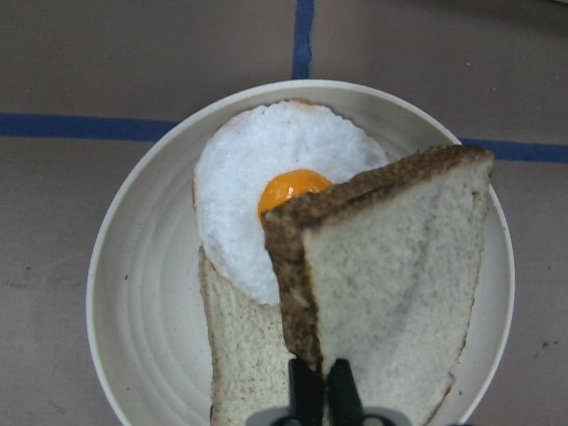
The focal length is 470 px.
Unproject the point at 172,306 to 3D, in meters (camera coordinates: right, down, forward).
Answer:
(-0.052, 0.044, 0.218)

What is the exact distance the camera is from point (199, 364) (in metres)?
0.222

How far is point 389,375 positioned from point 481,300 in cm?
9.5

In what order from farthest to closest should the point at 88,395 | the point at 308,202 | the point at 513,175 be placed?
the point at 513,175 → the point at 88,395 → the point at 308,202

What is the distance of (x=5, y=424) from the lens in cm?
21.8

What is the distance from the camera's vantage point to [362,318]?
14.9 cm

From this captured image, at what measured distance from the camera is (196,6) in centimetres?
21.5

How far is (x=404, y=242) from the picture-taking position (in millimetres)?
153

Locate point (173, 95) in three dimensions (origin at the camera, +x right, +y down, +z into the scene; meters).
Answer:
(-0.051, -0.054, 0.217)

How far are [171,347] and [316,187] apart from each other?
0.102 metres

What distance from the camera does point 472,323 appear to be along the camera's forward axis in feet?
0.779

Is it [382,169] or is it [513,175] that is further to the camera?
[513,175]

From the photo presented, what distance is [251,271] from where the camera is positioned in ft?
0.670

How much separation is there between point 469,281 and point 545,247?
10.8cm

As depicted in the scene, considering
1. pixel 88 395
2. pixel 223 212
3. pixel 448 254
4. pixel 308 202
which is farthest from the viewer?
pixel 88 395

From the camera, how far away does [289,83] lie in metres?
0.199

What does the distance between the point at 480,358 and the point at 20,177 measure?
0.236 metres

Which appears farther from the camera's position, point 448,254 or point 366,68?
point 366,68

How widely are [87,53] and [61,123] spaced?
0.033 meters

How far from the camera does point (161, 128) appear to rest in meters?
0.217

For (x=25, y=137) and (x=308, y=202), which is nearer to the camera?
(x=308, y=202)

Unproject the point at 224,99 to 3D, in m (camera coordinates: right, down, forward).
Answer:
(-0.025, -0.047, 0.194)

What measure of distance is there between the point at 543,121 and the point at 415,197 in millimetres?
145
